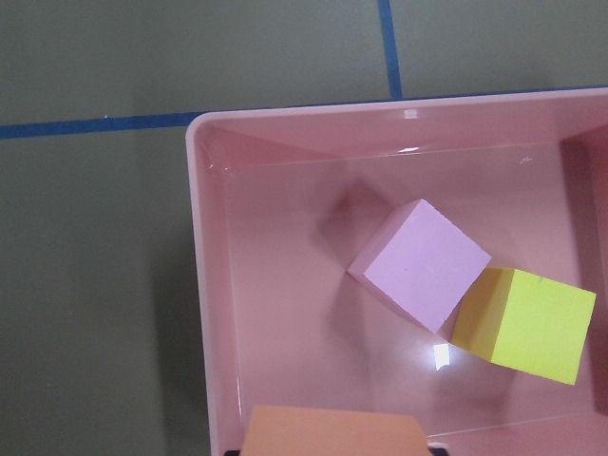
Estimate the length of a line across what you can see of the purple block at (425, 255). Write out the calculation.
True size ≈ 6.6 cm
Endpoints: (390, 302), (451, 224)
Size in pixels = √((451 − 390)² + (302 − 224)²) = 99 px
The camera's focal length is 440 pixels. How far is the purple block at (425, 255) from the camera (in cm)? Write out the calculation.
Distance = focal length × true size / size in pixels = 440 × 6.6 / 99 = 29.3 cm
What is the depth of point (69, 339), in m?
0.32
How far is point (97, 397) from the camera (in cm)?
32.4
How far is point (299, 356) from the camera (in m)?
0.34
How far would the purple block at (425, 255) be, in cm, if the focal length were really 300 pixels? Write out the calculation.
Distance = focal length × true size / size in pixels = 300 × 6.6 / 99 = 20.0 cm
